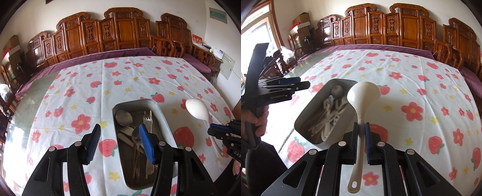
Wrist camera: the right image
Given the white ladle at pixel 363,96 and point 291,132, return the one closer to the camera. The white ladle at pixel 363,96 is nearer the lens.
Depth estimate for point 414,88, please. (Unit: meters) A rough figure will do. It's about 0.31 meters away.
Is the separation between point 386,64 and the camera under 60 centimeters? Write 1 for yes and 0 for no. 1
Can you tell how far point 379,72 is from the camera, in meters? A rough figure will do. Somewhere near 0.40 meters.
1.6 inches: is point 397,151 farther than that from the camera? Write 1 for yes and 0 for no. 1
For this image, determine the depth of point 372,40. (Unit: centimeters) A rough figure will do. Roughly 117 centimeters from the viewpoint.
